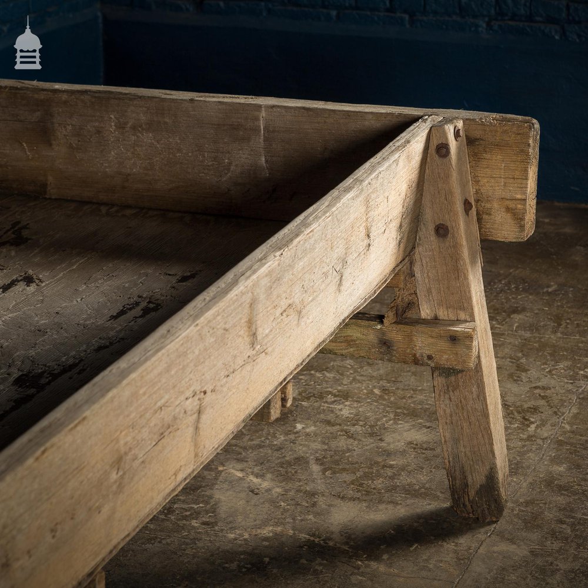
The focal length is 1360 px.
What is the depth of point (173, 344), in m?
1.579
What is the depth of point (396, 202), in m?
2.103
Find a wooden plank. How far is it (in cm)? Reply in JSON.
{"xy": [461, 302], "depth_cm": 230.0}
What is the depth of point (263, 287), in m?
1.730
